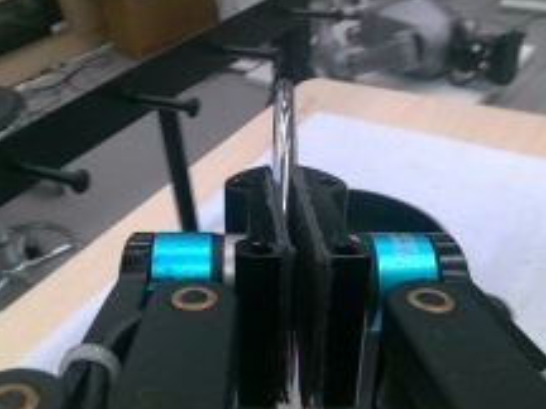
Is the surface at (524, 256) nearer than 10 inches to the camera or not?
No
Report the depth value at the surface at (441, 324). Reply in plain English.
The camera is 2.8 inches from the surface at (441, 324).
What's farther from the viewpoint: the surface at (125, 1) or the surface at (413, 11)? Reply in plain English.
The surface at (125, 1).
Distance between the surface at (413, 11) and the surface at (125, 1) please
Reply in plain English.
I get 48.9 inches.
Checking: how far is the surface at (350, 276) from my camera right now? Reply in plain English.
That's 3.2 inches.
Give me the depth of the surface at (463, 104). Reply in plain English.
It's about 24.8 inches away.
